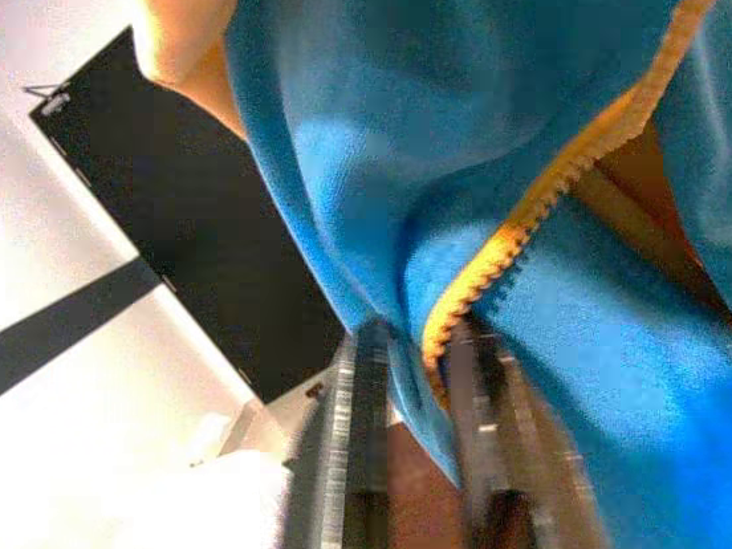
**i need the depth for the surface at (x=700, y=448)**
That's 0.103m.

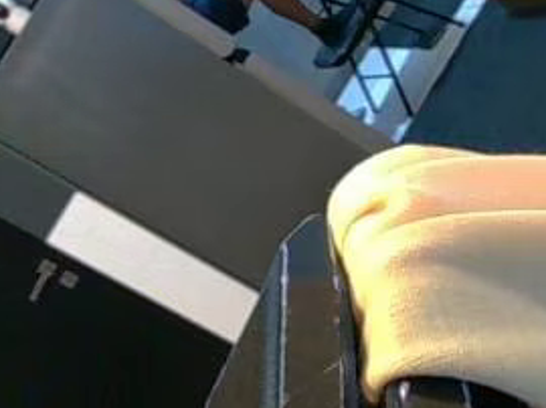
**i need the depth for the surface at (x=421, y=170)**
That's 0.092m.

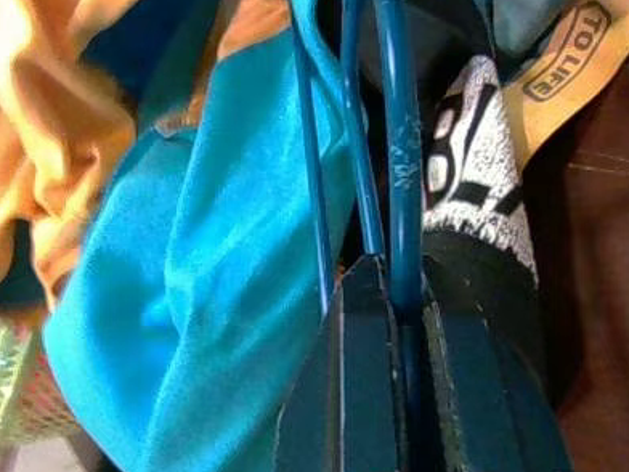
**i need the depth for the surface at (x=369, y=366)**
That's 0.076m.

